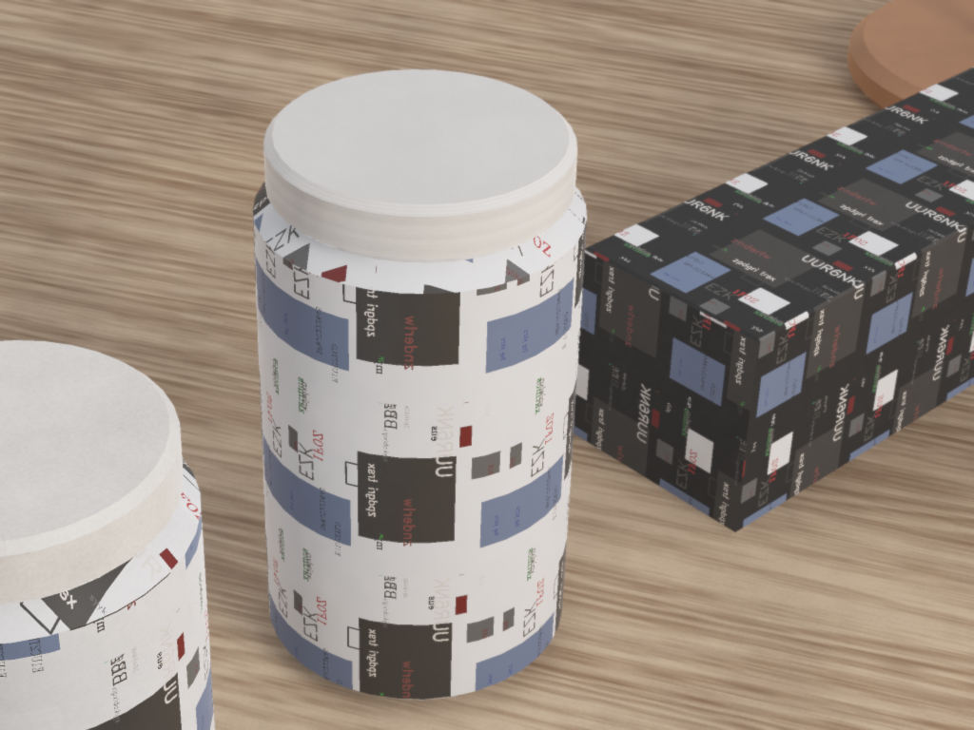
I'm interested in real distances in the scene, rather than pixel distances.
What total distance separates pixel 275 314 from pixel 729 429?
0.16 metres

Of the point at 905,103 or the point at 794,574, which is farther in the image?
the point at 905,103

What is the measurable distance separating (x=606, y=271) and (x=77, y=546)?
250 millimetres

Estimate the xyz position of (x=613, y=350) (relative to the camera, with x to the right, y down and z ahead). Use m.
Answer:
(0.038, -0.004, 0.604)

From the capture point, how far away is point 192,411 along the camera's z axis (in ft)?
2.10

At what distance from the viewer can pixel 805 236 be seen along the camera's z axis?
60.6cm

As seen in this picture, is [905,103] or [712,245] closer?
[712,245]

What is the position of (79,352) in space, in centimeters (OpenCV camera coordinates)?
(-8.6, -0.3, 42.6)

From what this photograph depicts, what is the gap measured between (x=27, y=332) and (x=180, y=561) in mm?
294

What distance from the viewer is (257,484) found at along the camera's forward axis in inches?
23.94

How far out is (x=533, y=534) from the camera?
0.51 meters

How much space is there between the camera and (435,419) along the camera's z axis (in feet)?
1.56

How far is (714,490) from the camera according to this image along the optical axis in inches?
23.37

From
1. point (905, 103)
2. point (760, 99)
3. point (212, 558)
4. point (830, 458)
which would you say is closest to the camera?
point (212, 558)

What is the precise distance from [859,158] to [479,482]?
22.3 cm

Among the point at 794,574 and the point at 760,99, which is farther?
the point at 760,99

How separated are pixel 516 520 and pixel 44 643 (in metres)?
0.15

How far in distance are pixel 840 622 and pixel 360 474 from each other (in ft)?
0.51

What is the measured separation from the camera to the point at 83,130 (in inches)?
31.45

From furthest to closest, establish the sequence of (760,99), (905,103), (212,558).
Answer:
(760,99)
(905,103)
(212,558)

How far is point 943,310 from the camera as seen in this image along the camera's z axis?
24.65 inches

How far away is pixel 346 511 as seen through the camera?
0.49 m

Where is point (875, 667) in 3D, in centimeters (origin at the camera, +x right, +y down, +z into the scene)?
(10.5, 8.2, 54.7)
